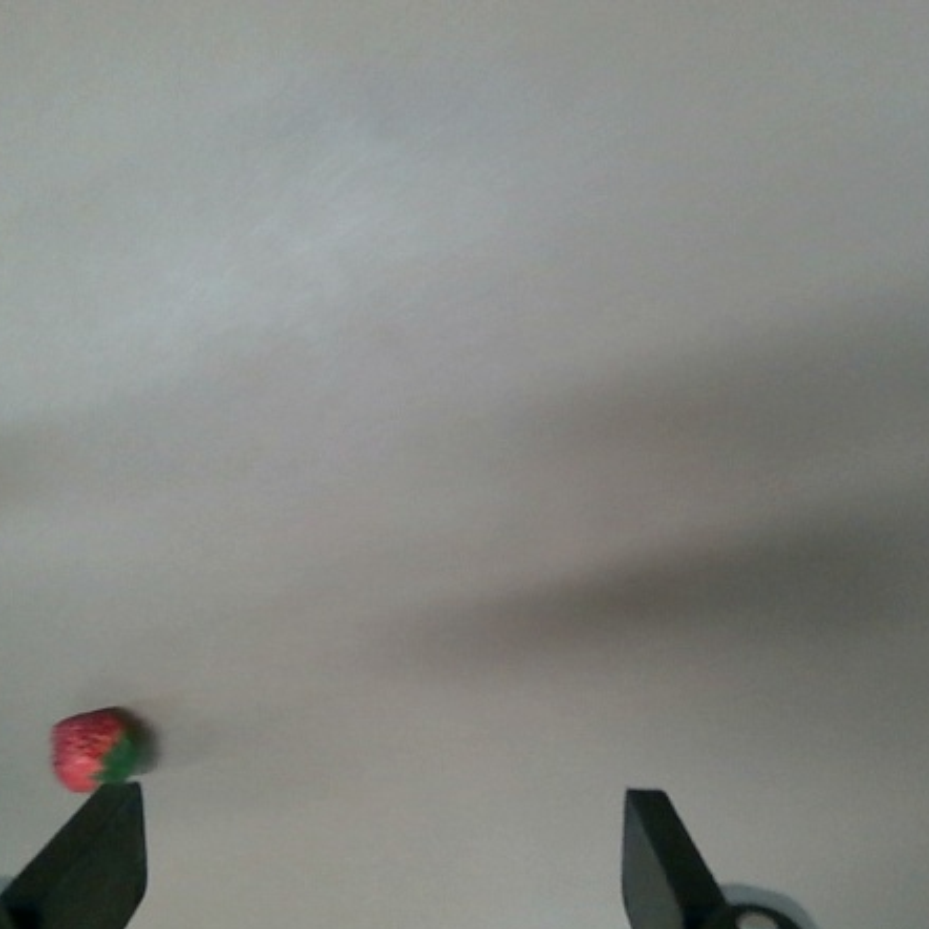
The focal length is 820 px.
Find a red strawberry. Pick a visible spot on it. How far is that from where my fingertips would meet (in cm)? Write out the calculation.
Where the fingertips would meet: at (390, 803), depth ≈ 16.4 cm
Red strawberry: at (95, 745), depth ≈ 32.9 cm
Forward = object depth - fingertip depth = 32.9 - 16.4 = 16.5 cm
Right of the fingertips ≈ -13.1 cm
Down from the fingertips ≈ 3.7 cm
Distance = √(forward² + right² + down²) = √(16.5² + (-13.1)² + 3.7²) = 21.4 cm
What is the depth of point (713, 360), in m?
0.276
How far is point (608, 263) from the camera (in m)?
0.272
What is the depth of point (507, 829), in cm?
33.2
